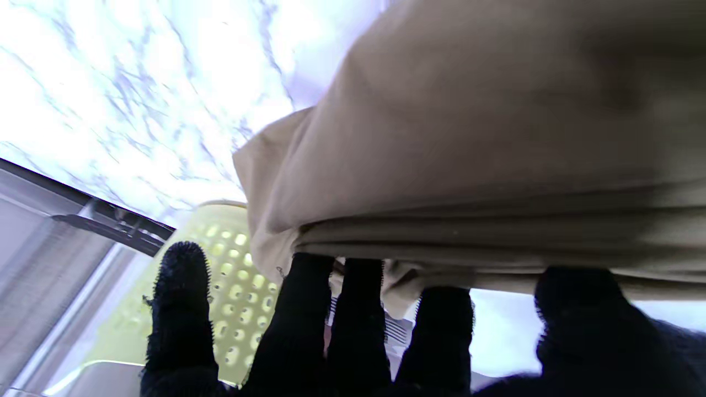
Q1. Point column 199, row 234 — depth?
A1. 32.0 cm

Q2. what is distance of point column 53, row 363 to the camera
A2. 36.0 cm

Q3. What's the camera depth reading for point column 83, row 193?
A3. 42.9 cm

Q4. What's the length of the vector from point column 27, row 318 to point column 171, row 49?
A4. 40.6 cm

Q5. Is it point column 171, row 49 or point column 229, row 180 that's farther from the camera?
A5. point column 229, row 180

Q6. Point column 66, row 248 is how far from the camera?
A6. 40.7 cm

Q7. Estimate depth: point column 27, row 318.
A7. 36.3 cm

